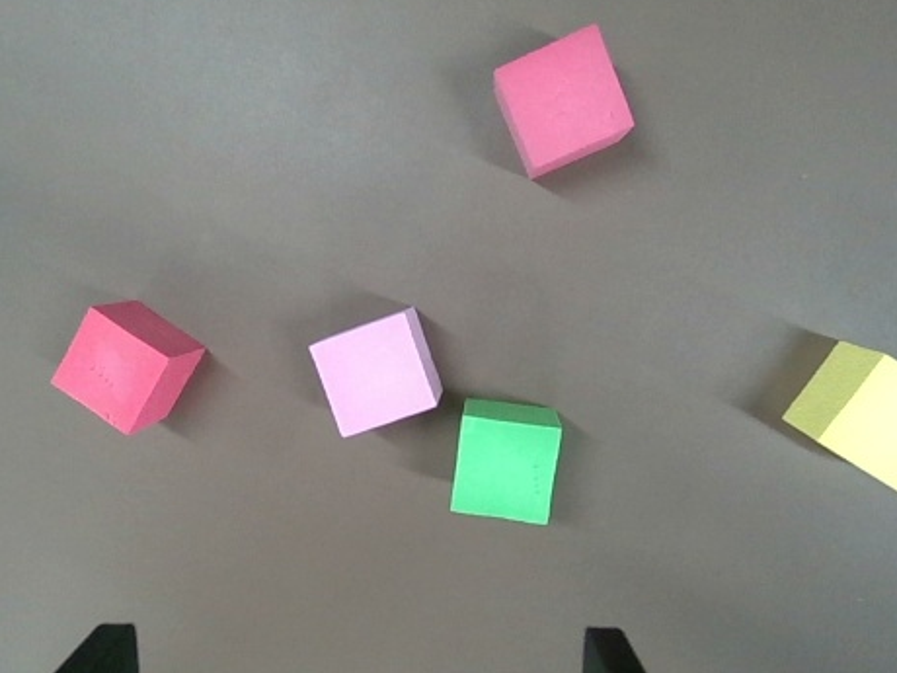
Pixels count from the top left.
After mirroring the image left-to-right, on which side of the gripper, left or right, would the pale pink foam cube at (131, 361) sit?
right
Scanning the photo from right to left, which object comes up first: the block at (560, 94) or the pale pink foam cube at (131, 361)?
the block
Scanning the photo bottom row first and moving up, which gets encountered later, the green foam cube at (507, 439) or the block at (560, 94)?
the block
